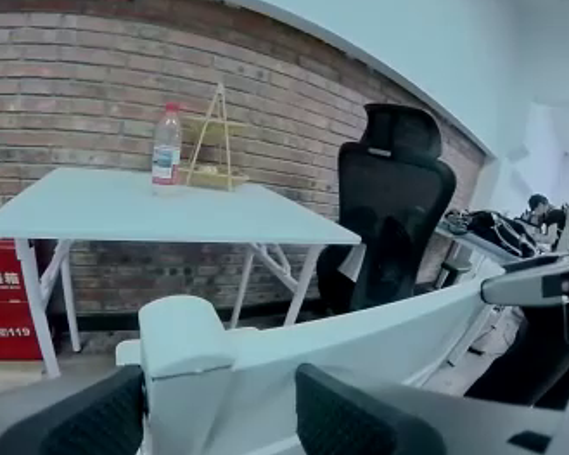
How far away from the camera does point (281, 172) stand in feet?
3.87

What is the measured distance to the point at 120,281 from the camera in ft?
3.07

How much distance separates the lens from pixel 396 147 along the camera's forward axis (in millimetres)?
880

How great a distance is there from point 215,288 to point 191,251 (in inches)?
9.80

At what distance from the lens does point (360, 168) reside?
103.9 cm

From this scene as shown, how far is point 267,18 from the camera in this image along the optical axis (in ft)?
2.94

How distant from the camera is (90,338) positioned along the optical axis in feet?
2.87

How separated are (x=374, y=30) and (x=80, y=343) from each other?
184.6 cm

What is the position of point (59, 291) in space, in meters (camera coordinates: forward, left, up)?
(0.805, 0.912, -0.268)

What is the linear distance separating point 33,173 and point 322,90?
1227 millimetres

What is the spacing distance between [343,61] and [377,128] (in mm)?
481

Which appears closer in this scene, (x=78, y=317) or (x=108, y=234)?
(x=108, y=234)

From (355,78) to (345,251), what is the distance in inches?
33.03

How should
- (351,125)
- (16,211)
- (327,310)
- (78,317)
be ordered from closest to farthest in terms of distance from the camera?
(16,211) < (78,317) < (351,125) < (327,310)

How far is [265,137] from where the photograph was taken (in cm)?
107.8

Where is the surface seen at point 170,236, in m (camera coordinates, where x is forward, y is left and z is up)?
(0.406, 0.188, -0.014)

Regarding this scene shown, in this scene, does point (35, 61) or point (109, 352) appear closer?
point (35, 61)

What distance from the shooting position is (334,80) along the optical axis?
1.16 meters

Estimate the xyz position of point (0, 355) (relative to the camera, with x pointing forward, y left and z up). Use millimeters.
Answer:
(555, 1037, -497)

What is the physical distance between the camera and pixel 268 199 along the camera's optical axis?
33.72 inches

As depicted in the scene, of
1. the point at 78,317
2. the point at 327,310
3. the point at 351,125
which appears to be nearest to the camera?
the point at 78,317

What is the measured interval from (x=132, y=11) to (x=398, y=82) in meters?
1.29

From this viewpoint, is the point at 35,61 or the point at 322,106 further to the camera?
the point at 322,106
